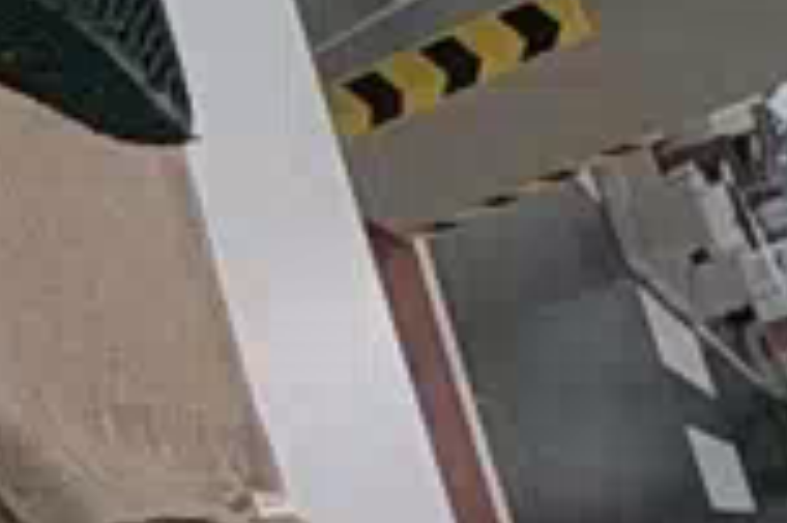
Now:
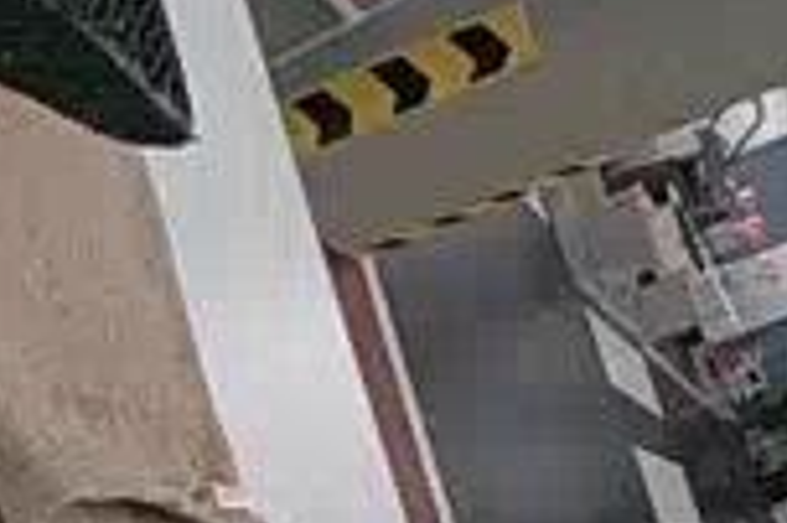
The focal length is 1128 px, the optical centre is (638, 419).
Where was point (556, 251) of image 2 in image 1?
[608, 230]
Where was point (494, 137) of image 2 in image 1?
[543, 116]
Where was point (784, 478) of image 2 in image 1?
out of view
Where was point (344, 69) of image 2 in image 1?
[394, 50]
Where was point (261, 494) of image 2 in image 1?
[304, 496]
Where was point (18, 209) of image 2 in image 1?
[50, 207]
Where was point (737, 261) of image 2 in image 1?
out of view
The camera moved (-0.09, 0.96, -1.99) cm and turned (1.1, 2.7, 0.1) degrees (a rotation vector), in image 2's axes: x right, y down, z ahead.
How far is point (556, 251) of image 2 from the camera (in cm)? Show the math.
In image 1: (608, 230)
Lens distortion: small
With the camera's turn undone = (608, 230) rotated by (-1.1, -2.7, -0.1) degrees = (555, 252)
Disparity in x = 555 − 556 = -1 px, too small to triangulate
Depth by eye ≈ 700.5 cm
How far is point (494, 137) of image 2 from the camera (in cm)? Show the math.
In image 1: (543, 116)
Lens distortion: small
With the camera's turn undone = (543, 116) rotated by (-1.1, -2.7, -0.1) degrees = (489, 138)
Disparity in x = 489 − 494 = -5 px, too small to triangulate
Depth by eye ≈ 280.7 cm
